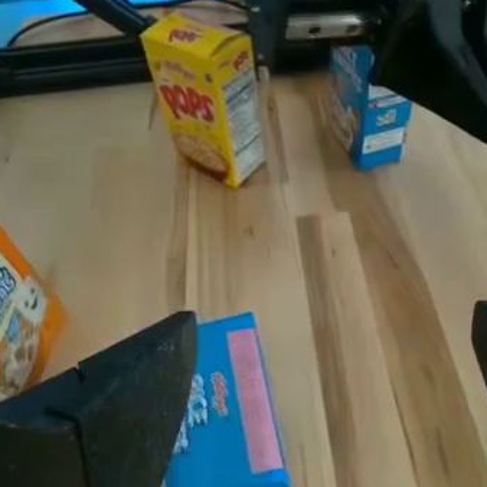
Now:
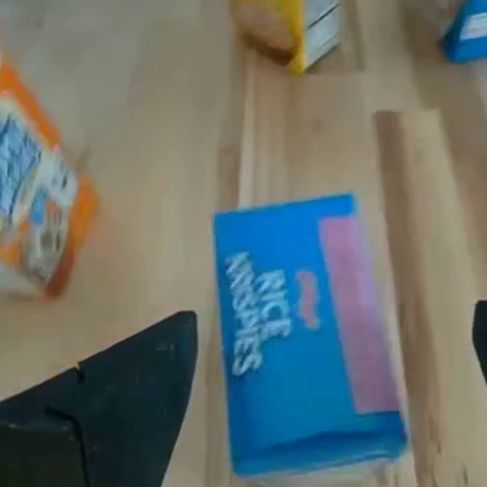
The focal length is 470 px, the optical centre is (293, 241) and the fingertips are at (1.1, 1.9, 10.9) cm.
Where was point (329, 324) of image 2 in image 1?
[234, 411]
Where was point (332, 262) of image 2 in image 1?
[236, 365]
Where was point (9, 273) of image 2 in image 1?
out of view
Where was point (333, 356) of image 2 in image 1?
[237, 435]
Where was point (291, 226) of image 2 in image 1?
[209, 340]
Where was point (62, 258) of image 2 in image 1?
[34, 367]
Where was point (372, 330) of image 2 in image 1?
[264, 415]
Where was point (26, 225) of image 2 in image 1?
[3, 344]
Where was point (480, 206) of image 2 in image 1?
[386, 289]
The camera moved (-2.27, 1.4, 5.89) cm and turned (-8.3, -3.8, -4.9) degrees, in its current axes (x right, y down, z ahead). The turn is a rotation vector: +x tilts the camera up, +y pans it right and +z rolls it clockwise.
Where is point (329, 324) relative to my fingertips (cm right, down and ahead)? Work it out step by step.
In image 1: (234, 411)
Lens distortion: small
With the camera's turn undone = (234, 411) rotated by (8.3, 3.8, 4.9) degrees = (256, 333)
Disparity in x = 256 - 329 = -73 px
Pixels from centre = 256 - 293 = -37 px
Depth = (focal length × move right - pixels from centre × move ahead) / disparity = (470 × (-2.27) - (-37) × 5.89) / (-73) = (-1066.9 - (-217.93)) / (-73) = -848.97 / (-73) = 11.6 cm
Right of the camera = (x - centre x) × depth / focal length = (329 - 293) × 11.6 / 470 = 0.9 cm
Down from the camera = (y - centre y) × depth / focal length = (324 - 241) × 11.6 / 470 = 2.0 cm
Offset = (right, down, depth) - fingertips = (0.9, 2.0, 11.6) - (1.1, 1.9, 10.9) = (-0.2, 0.1, 0.7) cm
Would the fingertips close on that exact spot? maybe
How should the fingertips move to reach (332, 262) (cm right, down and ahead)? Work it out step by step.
In image 1: (236, 365)
Lens distortion: small
With the camera's turn undone = (236, 365) rotated by (8.3, 3.8, 4.9) degrees = (261, 290)
Disparity in x = 261 - 332 = -71 px
Pixels from centre = 261 - 293 = -32 px
Depth = (focal length × move right - pixels from centre × move ahead) / disparity = (470 × (-2.27) - (-32) × 5.89) / (-71) = (-1066.9 - (-188.48)) / (-71) = -878.42 / (-71) = 12.4 cm
Right of the camera = (x - centre x) × depth / focal length = (332 - 293) × 12.4 / 470 = 1.0 cm
Down from the camera = (y - centre y) × depth / focal length = (262 - 241) × 12.4 / 470 = 0.6 cm
Offset = (right, down, depth) - fingertips = (1.0, 0.6, 12.4) - (1.1, 1.9, 10.9) = (-0.1, -1.3, 1.5) cm
Would the fingertips close on that exact spot? no
